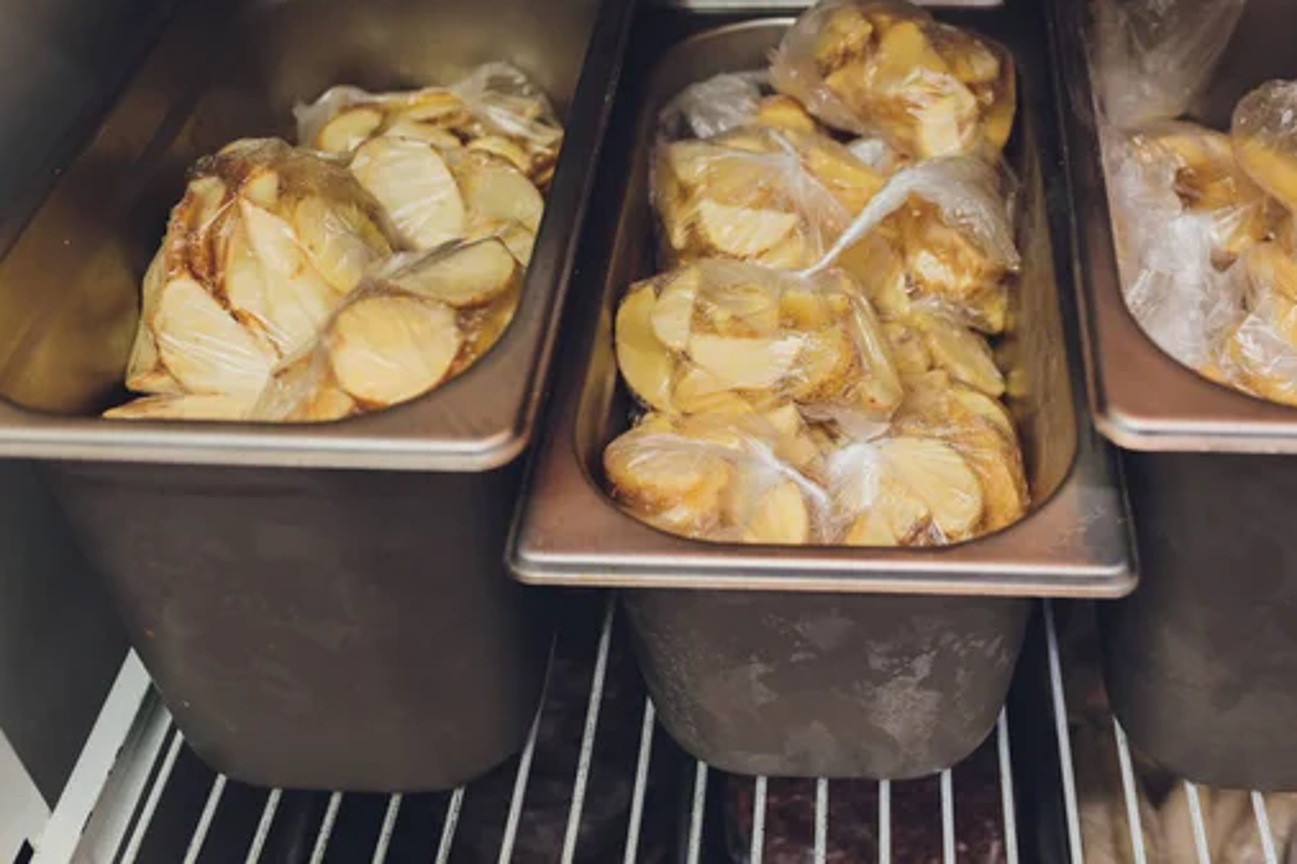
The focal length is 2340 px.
From the image, the width of the yellow sliced fruit located at (393, 347) is estimated at 1.6 inches.
The depth of the yellow sliced fruit located at (393, 347) is 28.3 inches.
The real-world width of the food storage pan located at (818, 608) is close to 7.4 inches.
